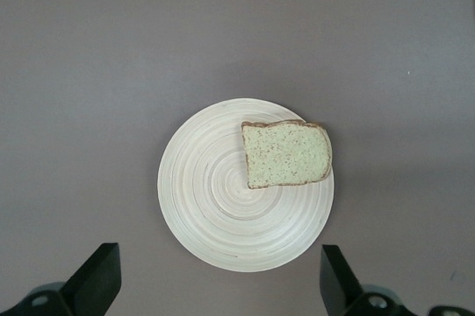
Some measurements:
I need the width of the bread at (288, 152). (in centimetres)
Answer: Probably around 14.2 cm.
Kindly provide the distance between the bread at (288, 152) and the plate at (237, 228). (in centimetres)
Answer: About 17.1 cm.
